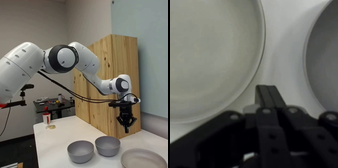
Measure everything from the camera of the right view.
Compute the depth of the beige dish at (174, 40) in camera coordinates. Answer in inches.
12.0 in
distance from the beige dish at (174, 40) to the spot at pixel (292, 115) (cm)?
23.1 cm
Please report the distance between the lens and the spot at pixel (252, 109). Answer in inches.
5.9 in
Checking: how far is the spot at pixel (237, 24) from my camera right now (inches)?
11.8 in
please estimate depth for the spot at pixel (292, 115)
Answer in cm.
12.8 cm
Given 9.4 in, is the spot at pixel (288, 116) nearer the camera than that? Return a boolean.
true
